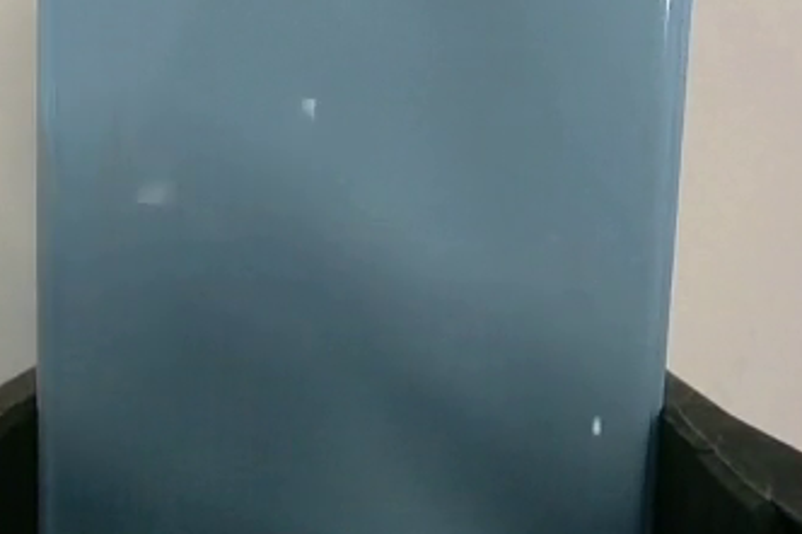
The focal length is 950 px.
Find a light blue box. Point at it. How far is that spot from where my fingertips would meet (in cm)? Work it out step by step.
Where the fingertips would meet: at (353, 356), depth ≈ 14.9 cm
Light blue box: at (346, 267), depth ≈ 10.4 cm
Forward = object depth − fingertip depth = 10.4 − 14.9 = -4.5 cm
Right of the fingertips ≈ 0.1 cm
Down from the fingertips ≈ -1.6 cm
Straight-line distance = √(forward² + right² + down²) = √((-4.5)² + 0.1² + (-1.6)²) = 4.8 cm
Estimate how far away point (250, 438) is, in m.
0.10
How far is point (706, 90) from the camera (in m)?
0.33
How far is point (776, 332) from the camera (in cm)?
34.1
